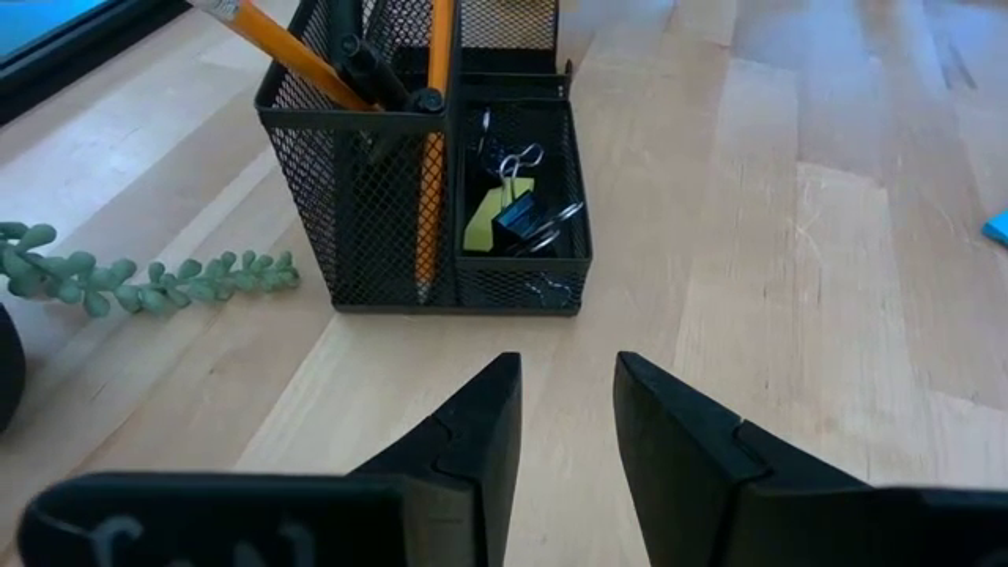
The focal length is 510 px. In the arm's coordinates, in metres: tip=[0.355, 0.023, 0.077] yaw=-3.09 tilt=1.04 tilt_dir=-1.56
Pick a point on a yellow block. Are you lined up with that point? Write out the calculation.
Yellow block: pixel (479, 230)
Where the gripper would land if lowered vertically: (523, 500)
Offset right in the image ≈ -0.019 m
Offset up in the image ≈ 0.105 m
Image right, in the arm's axes = (cos(yaw), sin(yaw)) = (cos(-3.09), sin(-3.09)) = (-0.999, -0.052)
Image up, in the arm's axes = (-sin(yaw), cos(yaw)) = (0.052, -0.999)
Move = offset right × image right + offset up × image up = -0.019 × (-0.999, -0.052) + 0.105 × (0.052, -0.999) = (0.024, -0.104) m
New position = tip + move = (0.355, 0.023) + (0.024, -0.104) = (0.379, -0.081) m
Length of the move = √(0.024² + (-0.104)²) = 0.107 m
Lined up (within 0.02 m)? 0.107 ≥ 0.02, so no
